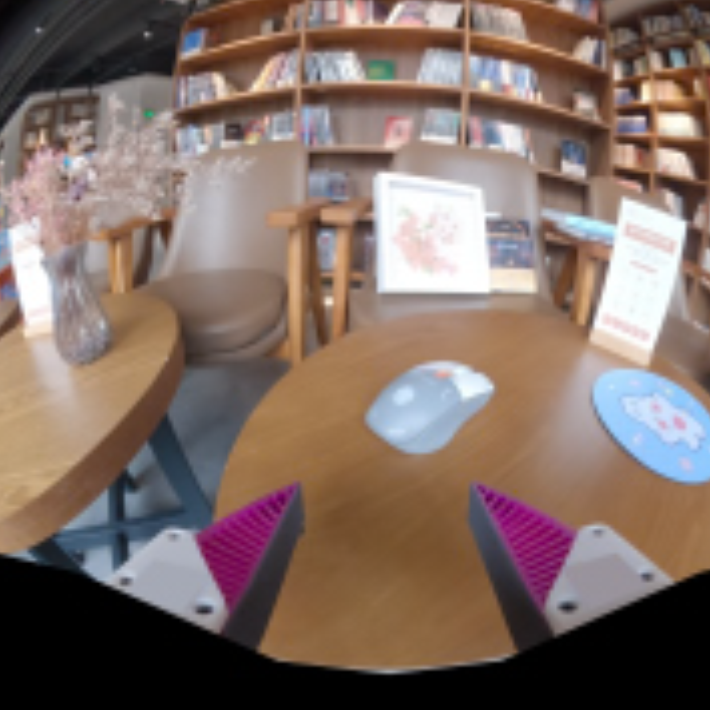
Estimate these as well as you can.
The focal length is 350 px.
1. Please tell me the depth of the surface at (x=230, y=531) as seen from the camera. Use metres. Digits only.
0.108
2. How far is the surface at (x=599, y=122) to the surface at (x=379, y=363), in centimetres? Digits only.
203.1
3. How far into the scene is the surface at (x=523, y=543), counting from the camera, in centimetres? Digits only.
9.4
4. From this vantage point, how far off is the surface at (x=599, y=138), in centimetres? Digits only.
136.4
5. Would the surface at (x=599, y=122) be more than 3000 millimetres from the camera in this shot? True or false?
false
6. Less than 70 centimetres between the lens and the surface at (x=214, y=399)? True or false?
false
